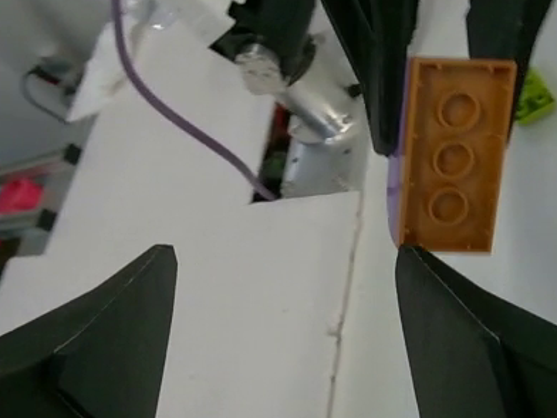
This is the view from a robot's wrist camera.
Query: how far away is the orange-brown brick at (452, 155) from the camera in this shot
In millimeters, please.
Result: 179
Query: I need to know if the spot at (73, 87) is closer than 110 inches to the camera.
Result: Yes
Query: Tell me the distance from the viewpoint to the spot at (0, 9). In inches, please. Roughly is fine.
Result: 46
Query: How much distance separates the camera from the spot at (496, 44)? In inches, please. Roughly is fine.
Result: 7
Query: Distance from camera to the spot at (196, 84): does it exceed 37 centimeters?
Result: Yes
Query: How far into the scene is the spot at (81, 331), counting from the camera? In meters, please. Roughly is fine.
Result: 0.09
